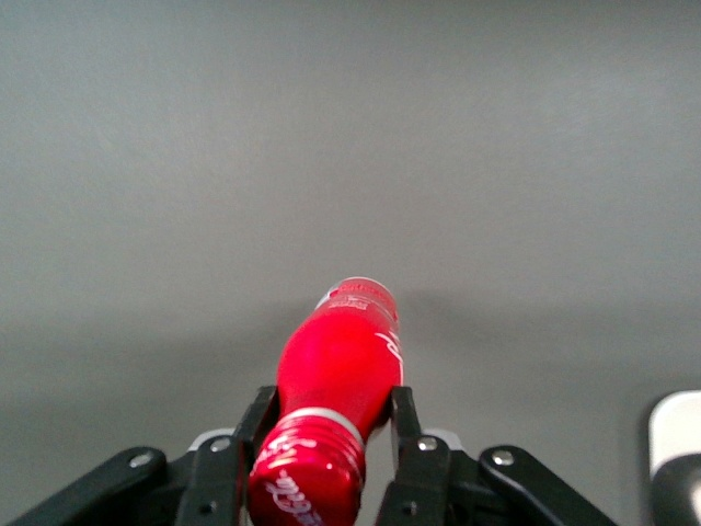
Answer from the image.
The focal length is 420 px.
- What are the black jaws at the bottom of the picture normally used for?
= They are used to grip and hold objects.
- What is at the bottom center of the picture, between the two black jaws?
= A red bottle
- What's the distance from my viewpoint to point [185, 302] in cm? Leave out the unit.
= 35.3
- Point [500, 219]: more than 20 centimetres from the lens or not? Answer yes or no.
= Yes.
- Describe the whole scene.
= A black gripper holds a shiny red bottle with white lettering in front of a plain gray surface. Part of a white and black object shows at the right edge. The rest of the view is empty, with soft shadows on the gray surface.
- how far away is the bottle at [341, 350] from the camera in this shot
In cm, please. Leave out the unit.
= 15.1
